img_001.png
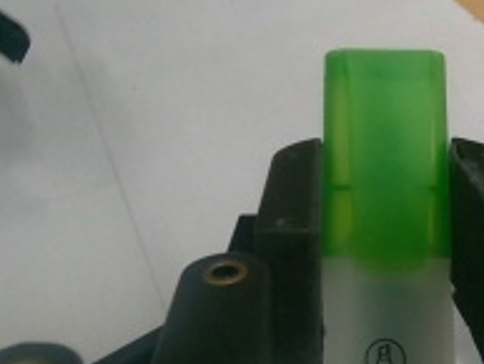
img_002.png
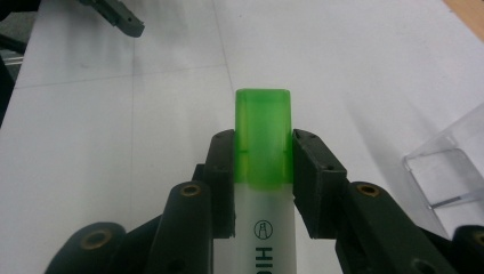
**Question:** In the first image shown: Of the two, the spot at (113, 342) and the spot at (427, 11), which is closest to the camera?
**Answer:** the spot at (113, 342)

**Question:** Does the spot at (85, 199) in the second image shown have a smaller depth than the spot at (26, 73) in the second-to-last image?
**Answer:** yep

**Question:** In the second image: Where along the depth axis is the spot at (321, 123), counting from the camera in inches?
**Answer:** 8.7 inches

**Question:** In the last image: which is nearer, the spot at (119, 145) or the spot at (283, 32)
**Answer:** the spot at (119, 145)

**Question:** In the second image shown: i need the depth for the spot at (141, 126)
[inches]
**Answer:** 8.3 inches

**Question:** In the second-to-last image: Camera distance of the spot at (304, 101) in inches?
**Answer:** 13.9 inches

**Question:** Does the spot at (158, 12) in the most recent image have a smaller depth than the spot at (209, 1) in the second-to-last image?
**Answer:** yep

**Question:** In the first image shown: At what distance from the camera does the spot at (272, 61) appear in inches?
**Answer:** 15.1 inches

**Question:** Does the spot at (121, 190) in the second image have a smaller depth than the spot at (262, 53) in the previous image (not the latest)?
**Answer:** yep

